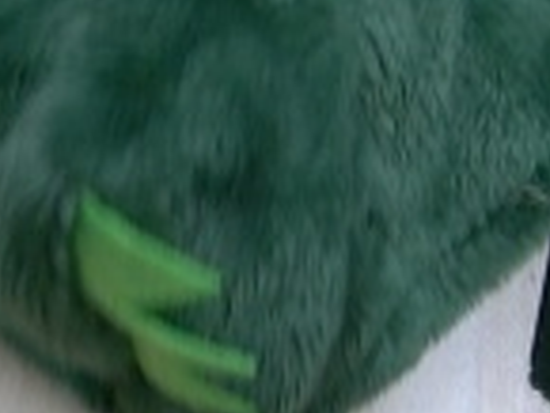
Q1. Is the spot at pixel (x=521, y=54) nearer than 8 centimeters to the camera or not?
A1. No.

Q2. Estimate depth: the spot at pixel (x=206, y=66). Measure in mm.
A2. That's 117 millimeters.

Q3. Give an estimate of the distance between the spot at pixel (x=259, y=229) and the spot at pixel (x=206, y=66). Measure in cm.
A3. About 2.4 centimeters apart.

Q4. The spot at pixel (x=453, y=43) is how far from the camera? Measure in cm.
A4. The depth is 13.4 centimeters.

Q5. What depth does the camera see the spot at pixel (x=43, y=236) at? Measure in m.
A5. Depth: 0.116 meters.

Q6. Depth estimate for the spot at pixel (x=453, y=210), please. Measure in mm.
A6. Roughly 137 millimeters.

